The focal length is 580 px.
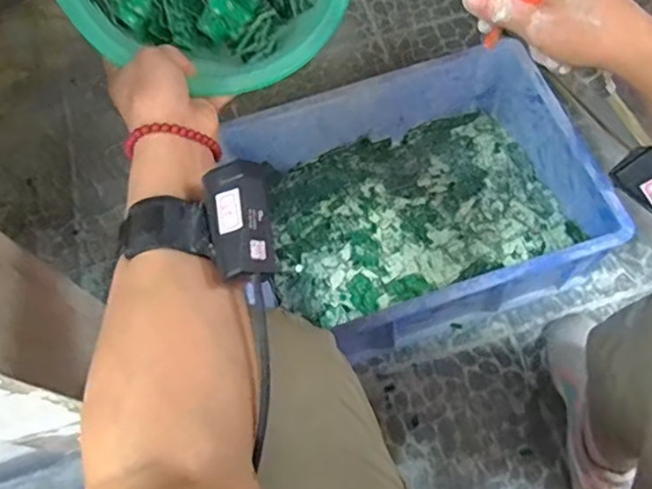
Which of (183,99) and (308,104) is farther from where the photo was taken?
(308,104)

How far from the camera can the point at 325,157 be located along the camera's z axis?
3.091 feet

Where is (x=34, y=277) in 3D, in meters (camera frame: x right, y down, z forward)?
(-0.274, 0.031, 0.568)

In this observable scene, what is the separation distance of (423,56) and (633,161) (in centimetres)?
74.9

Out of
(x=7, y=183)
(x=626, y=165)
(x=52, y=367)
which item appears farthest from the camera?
(x=7, y=183)

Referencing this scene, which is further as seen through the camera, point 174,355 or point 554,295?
point 554,295

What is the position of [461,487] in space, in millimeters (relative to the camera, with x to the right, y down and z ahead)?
(176, 314, 750)

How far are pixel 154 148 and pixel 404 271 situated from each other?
1.602 feet

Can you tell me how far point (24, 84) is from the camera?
1.154 metres

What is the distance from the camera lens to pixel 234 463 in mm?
312

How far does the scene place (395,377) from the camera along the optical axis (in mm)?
816

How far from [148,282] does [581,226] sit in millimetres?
640

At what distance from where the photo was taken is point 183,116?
1.304ft

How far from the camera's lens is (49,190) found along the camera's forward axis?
3.439 feet

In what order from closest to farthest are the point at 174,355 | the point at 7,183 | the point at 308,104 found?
the point at 174,355 → the point at 308,104 → the point at 7,183

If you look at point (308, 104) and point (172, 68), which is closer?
point (172, 68)

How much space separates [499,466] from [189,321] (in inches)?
22.62

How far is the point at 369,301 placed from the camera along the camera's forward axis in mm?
796

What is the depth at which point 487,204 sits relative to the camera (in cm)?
83.3

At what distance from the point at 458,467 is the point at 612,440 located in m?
0.208

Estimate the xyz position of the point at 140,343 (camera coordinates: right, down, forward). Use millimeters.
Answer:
(-99, 53, 320)

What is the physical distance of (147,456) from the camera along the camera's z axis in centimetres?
29.4
